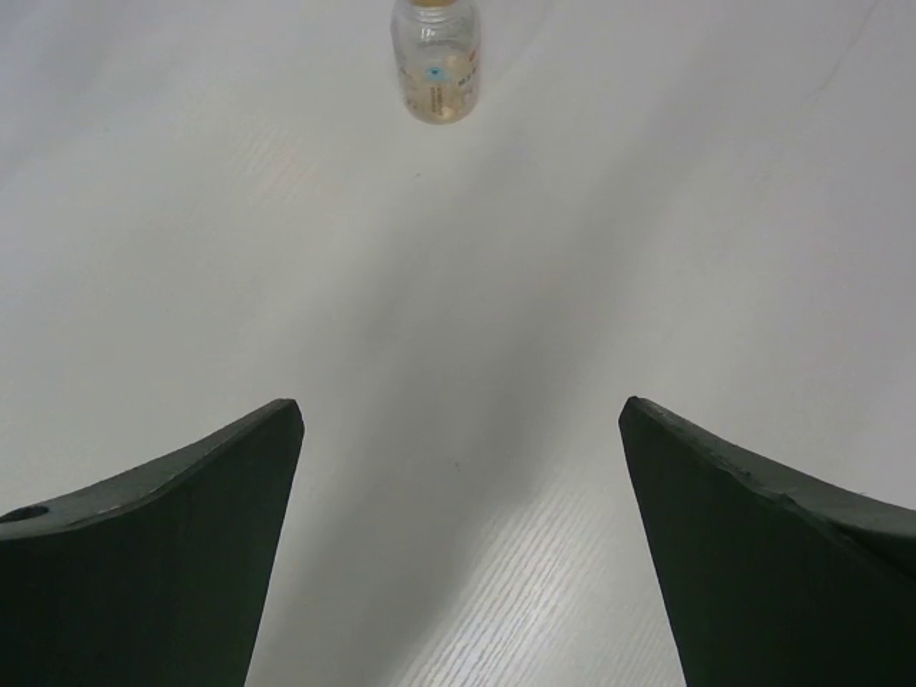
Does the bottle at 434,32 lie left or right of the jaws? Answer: Pretty sure it's left.
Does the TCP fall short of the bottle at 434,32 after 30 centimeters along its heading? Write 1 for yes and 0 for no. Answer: 0
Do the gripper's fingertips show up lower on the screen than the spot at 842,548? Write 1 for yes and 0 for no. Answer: 0.
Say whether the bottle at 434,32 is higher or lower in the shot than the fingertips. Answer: The bottle at 434,32 is higher in the shot.
